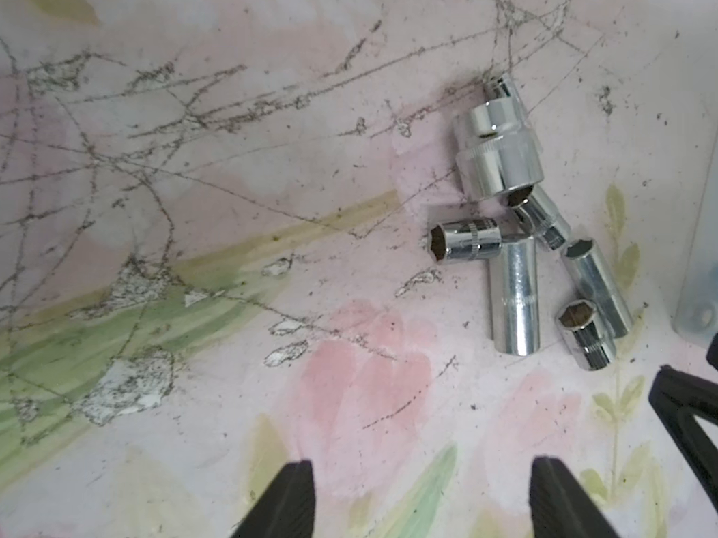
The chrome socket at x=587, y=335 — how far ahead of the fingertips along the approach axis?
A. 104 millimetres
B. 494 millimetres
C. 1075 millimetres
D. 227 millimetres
A
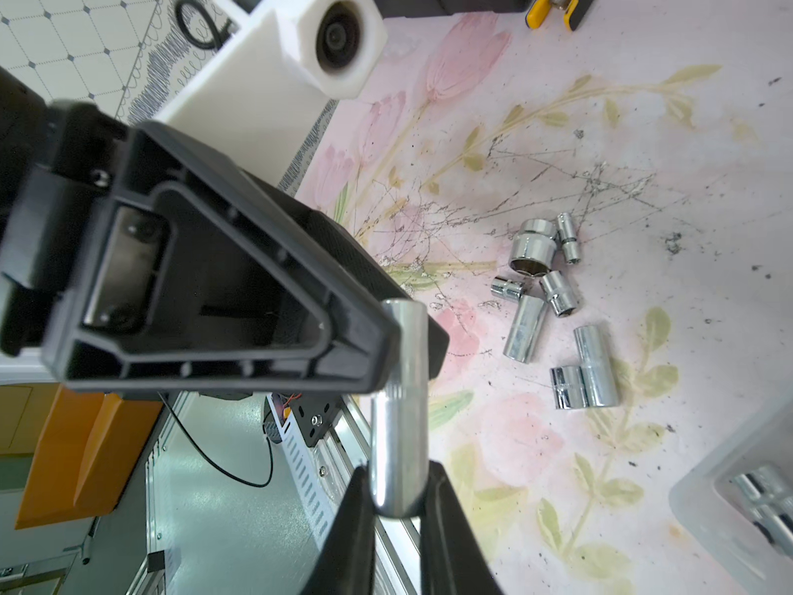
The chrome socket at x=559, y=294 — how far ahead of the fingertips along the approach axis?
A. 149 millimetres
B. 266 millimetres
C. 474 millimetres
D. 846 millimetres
A
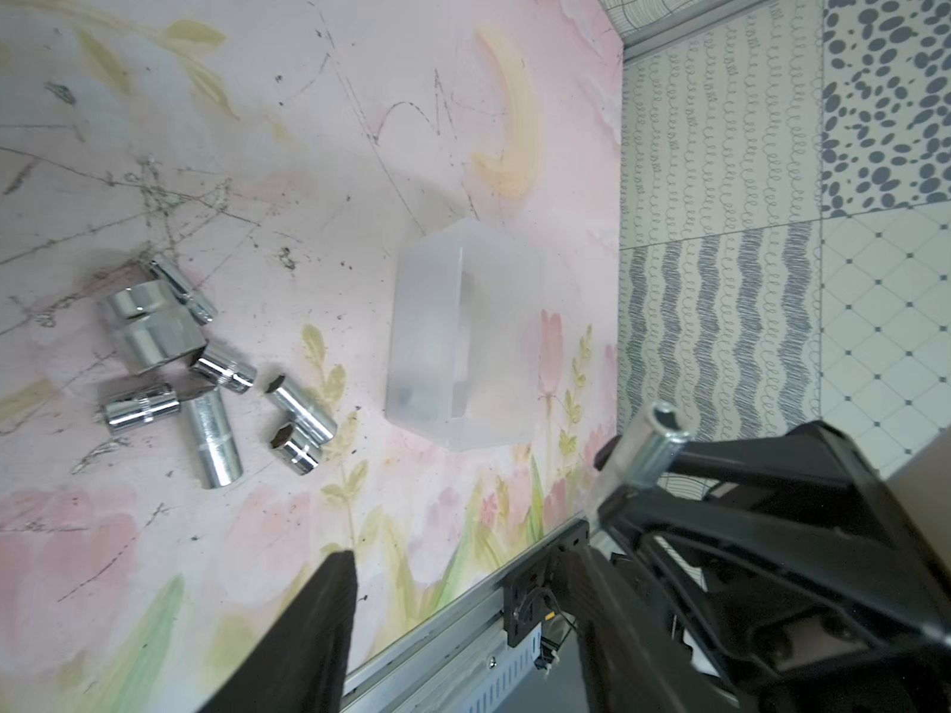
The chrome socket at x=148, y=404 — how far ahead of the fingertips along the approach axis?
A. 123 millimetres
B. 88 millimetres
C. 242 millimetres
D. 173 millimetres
B
